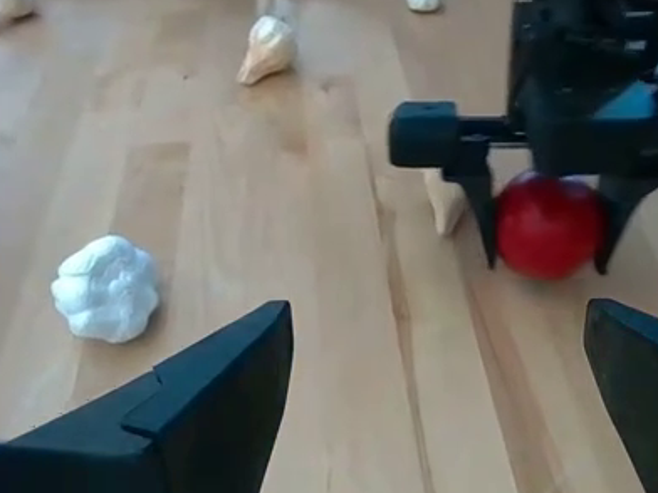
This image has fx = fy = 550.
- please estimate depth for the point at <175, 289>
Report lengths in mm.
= 362
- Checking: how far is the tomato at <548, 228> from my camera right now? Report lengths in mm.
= 312
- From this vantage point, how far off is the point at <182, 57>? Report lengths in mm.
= 533
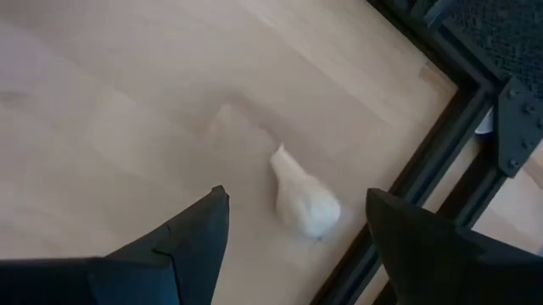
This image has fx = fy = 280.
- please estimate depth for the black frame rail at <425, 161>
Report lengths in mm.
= 228
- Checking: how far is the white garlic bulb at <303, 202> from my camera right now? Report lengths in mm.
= 193
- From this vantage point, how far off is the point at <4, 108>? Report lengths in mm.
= 178
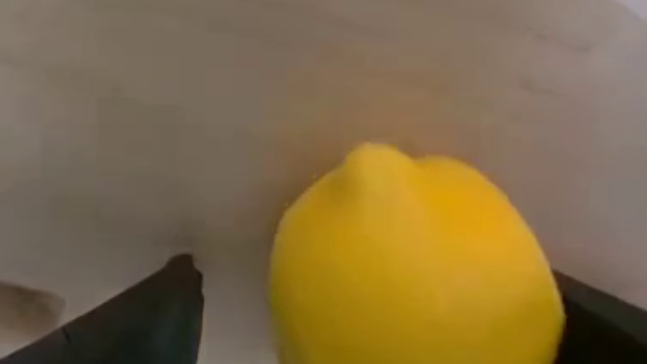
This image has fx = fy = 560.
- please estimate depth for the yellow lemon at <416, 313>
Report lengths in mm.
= 76
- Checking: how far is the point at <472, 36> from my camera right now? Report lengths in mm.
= 90
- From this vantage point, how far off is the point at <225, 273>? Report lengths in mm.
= 113
